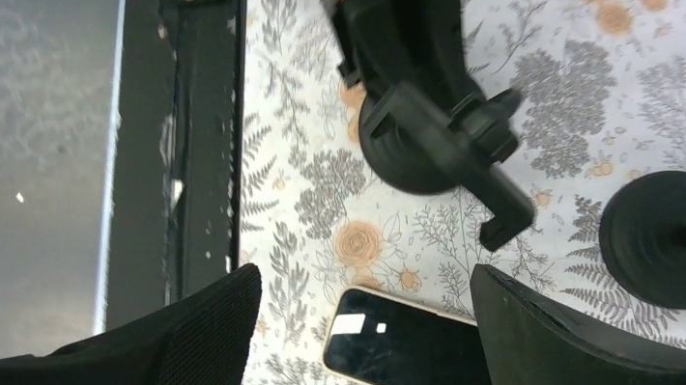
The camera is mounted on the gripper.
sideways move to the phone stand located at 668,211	23.7 centimetres right
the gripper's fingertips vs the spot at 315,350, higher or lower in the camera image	higher
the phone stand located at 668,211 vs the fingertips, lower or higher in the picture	higher
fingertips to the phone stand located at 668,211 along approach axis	13.6 centimetres
